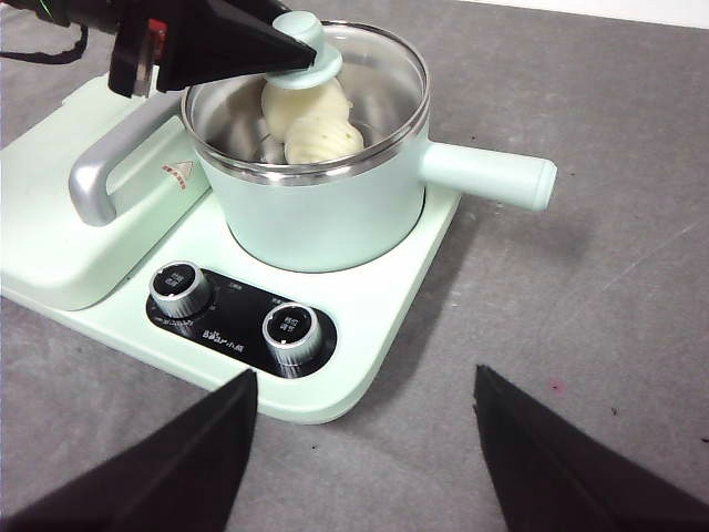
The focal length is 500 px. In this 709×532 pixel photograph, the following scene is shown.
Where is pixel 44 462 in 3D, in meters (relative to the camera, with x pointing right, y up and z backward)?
(-0.207, -0.129, -0.326)

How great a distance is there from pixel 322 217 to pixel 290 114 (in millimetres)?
90

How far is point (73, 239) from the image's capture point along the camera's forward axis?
0.33 meters

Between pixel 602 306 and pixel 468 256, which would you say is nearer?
pixel 602 306

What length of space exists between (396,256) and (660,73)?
42.1cm

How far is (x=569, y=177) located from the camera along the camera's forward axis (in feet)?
1.50

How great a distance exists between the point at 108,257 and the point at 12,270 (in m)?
0.06

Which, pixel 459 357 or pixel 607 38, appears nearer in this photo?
pixel 459 357

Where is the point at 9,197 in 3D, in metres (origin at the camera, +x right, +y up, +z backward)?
(-0.255, 0.048, -0.361)

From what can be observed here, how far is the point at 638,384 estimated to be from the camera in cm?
33.0

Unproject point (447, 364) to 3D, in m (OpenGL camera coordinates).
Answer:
(0.059, -0.070, -0.350)

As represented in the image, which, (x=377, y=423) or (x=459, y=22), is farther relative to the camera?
(x=459, y=22)

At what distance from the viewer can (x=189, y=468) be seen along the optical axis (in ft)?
0.28

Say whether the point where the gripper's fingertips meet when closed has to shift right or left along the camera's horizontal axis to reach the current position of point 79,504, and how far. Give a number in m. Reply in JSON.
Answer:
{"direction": "left", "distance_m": 0.040}

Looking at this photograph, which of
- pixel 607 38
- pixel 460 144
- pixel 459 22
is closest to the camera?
pixel 460 144

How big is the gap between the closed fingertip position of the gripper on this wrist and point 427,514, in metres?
0.21

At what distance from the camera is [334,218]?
0.30 metres

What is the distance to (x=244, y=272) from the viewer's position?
1.136 feet

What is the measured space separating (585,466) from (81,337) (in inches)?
15.67

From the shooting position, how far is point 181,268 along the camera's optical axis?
32.3 cm

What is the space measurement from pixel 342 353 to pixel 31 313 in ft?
0.90

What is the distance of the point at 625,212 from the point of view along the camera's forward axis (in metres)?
0.43

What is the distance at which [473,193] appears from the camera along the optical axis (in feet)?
1.02

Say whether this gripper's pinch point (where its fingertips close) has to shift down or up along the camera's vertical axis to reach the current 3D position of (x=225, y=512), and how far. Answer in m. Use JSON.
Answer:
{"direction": "down", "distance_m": 0.021}

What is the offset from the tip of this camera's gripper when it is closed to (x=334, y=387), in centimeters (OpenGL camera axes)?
(-1.8, -4.1, -16.4)

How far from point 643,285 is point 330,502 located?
0.900 feet

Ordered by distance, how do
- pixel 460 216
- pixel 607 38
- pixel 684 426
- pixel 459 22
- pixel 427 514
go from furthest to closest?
pixel 459 22
pixel 607 38
pixel 460 216
pixel 684 426
pixel 427 514
